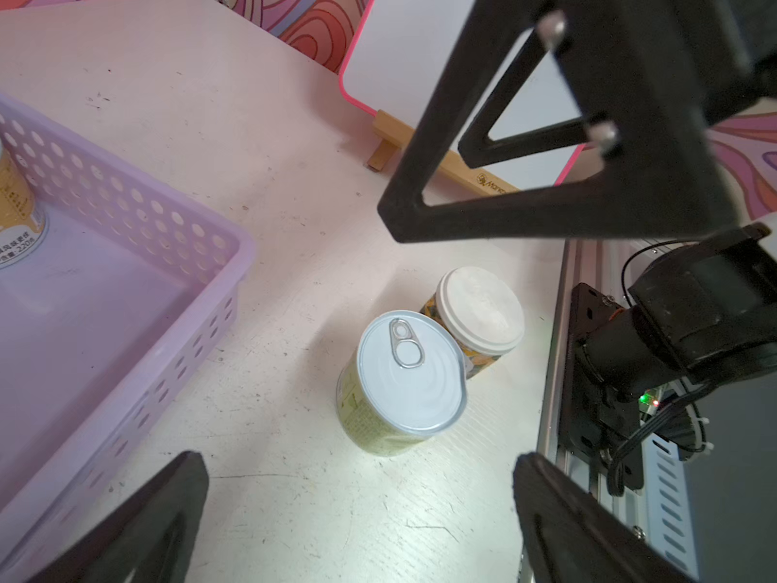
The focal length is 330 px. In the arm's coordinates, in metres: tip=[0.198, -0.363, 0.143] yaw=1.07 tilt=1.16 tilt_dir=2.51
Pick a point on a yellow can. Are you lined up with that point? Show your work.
Yellow can: at (400, 383)
Going straight down, the gripper lands at: (300, 517)
Offset right in the picture ~ 0.045 m
Offset up in the picture ~ 0.058 m
Picture right, in the arm's axes = (cos(yaw), sin(yaw)) = (cos(1.07), sin(1.07)) = (0.480, 0.877)
Picture up, in the arm's axes = (-sin(yaw), cos(yaw)) = (-0.877, 0.480)
Move = offset right * picture right + offset up * picture up = 0.045 * (0.480, 0.877) + 0.058 * (-0.877, 0.480) = (-0.029, 0.067) m
Target = tip + move = (0.198, -0.363) + (-0.029, 0.067) = (0.169, -0.296) m
Length of the move = sqrt((-0.029)**2 + 0.067**2) = 0.073 m
Lined up (within 0.02 m)? 0.073 >= 0.02, so no
